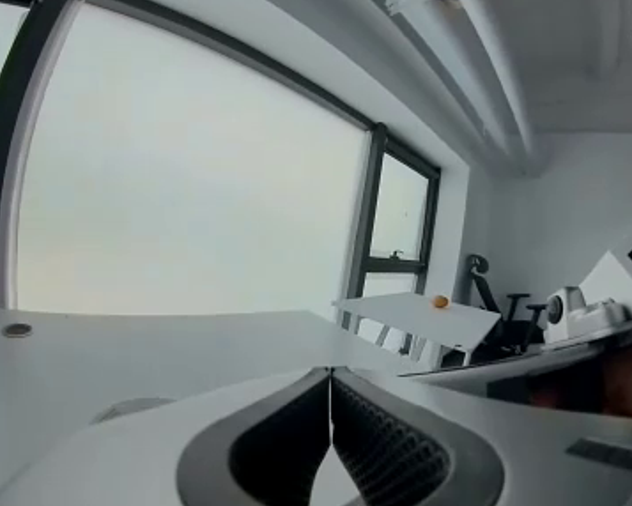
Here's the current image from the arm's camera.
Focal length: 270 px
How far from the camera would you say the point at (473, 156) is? Looks like 196.4 centimetres.
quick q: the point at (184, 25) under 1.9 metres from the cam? yep
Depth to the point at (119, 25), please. It's 65.0 centimetres away.
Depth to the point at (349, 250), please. It's 157.7 centimetres away.
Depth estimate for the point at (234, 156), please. Approximately 106.1 centimetres.
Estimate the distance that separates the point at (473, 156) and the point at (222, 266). roughly 212.3 centimetres
